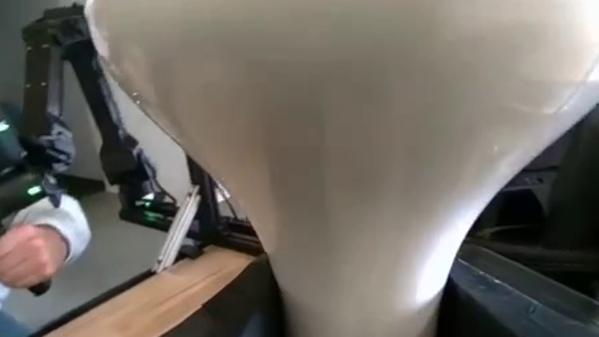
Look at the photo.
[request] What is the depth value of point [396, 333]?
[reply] Close to 7.9 cm.
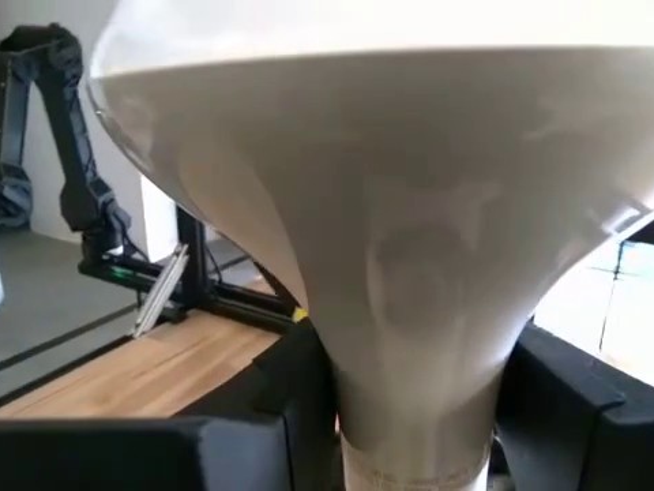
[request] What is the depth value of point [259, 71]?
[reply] Close to 4.6 cm.
